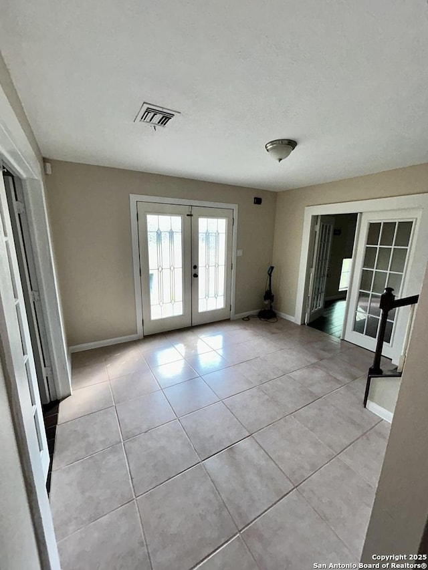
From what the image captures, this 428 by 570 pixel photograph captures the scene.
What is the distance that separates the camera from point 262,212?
4230 mm

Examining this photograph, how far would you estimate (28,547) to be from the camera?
739 millimetres

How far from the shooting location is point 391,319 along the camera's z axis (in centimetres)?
303

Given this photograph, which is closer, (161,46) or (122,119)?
(161,46)

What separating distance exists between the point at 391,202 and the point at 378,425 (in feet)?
8.02

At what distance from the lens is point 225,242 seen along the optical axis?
3.94m

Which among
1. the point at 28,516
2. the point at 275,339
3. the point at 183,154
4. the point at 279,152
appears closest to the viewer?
the point at 28,516

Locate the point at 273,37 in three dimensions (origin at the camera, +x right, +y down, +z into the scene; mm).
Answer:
(248, -1040, 963)

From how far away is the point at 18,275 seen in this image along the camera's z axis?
1414 mm

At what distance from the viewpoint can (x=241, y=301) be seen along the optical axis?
4.39 metres

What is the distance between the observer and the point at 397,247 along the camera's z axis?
9.52ft

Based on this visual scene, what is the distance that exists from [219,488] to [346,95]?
2.51m

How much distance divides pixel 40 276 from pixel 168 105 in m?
1.69

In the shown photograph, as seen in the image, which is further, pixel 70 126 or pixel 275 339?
pixel 275 339

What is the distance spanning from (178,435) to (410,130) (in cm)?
294

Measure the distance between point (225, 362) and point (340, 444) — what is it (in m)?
1.41

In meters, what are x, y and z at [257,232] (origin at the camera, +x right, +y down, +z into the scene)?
(0.81, -0.98, 4.26)

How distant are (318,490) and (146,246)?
304 centimetres

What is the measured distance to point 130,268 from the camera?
10.6 feet

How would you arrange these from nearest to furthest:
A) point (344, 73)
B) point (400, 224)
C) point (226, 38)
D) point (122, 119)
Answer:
point (226, 38) < point (344, 73) < point (122, 119) < point (400, 224)

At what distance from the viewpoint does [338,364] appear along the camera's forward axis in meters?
2.87

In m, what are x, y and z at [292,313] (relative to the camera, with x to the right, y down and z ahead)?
(1.46, 0.54, 4.29)

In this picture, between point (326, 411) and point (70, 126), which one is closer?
point (70, 126)
